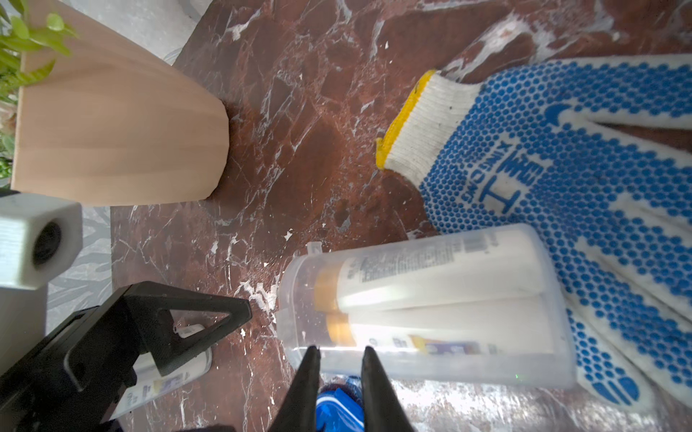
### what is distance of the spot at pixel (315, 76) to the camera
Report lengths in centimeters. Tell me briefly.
I'd say 26.0 centimeters.

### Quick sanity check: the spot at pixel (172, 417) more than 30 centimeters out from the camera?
Yes.

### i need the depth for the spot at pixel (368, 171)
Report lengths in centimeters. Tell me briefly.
Roughly 21.8 centimeters from the viewpoint.

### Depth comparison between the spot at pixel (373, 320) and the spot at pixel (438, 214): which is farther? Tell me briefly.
the spot at pixel (438, 214)

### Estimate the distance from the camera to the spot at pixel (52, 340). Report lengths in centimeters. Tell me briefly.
Roughly 13.7 centimeters from the viewpoint.

